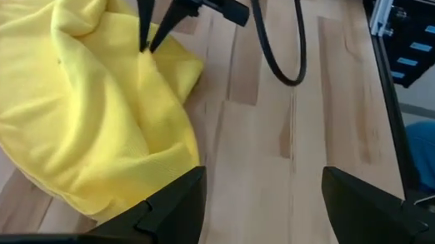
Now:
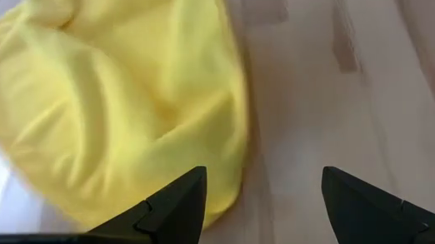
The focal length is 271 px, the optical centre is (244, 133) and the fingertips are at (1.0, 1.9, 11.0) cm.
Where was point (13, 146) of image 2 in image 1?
out of view
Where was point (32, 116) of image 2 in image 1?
[22, 99]
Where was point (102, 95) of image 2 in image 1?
[103, 110]
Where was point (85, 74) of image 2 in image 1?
[96, 89]
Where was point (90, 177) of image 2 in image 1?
[66, 170]
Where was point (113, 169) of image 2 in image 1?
[93, 170]
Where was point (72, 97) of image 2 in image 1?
[76, 101]
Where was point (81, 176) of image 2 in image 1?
[58, 166]
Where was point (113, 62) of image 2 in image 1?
[119, 89]
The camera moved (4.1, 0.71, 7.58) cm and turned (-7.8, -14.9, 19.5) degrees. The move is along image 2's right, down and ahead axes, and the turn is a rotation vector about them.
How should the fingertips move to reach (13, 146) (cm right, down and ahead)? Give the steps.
In image 1: out of view, so can't triangulate
Depth ≈ 24.2 cm
Right of the camera ≈ -20.9 cm
Down from the camera ≈ 1.2 cm
Offset = (right, down, depth) - fingertips = (-20.9, 1.2, 24.2) - (1.0, 1.9, 11.0) = (-21.9, -0.7, 13.2) cm
If I closed now, would that point be between the fingertips? no
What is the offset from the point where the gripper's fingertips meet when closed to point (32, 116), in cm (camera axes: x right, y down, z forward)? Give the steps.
In image 1: (22, 99)
Lens distortion: small
With the camera's turn undone = (22, 99) rotated by (7.8, 14.9, -19.5) degrees = (114, 124)
Disparity in x = 114 - 32 = 82 px
Pixels from centre = 114 - 244 = -130 px
Depth = (focal length · move right - pixels from centre · move ahead) / disparity = (271 · 4.1 - (-130) · 7.58) / 82 = (1111.1 - (-985.4)) / 82 = 2096.5 / 82 = 25.6 cm
Right of the camera ≈ -20.4 cm
Down from the camera ≈ -1.6 cm
Offset = (right, down, depth) - fingertips = (-20.4, -1.6, 25.6) - (1.0, 1.9, 11.0) = (-21.4, -3.5, 14.6) cm
If I closed now, would that point be between the fingertips? no
